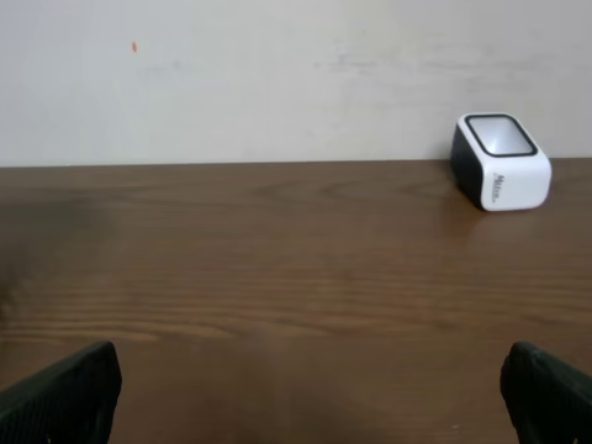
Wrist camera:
Question: Tell me the distance from the camera to the white box-shaped barcode scanner. I need it in centimeters.
Answer: 45.1cm

Question: I need the width of the white box-shaped barcode scanner. I need it in centimeters.
Answer: 11.7cm

